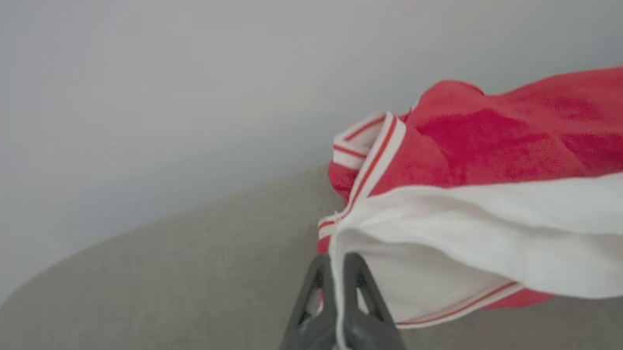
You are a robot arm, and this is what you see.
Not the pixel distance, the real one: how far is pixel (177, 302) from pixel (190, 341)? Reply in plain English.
Straight-line distance, pixel (177, 302) to pixel (190, 341): 3.7 centimeters.
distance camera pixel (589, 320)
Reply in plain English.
The camera is separated from pixel (589, 320) by 22.9 centimeters.
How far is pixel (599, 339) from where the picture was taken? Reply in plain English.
Measured from the camera, pixel (599, 339) is 22.0 centimeters away.
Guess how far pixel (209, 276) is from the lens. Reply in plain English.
Looking through the camera, pixel (209, 276) is about 31.7 centimeters away.
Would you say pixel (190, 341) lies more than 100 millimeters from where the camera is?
Yes.
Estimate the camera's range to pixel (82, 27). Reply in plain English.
In this image, the depth of pixel (82, 27) is roughly 31.0 centimeters.
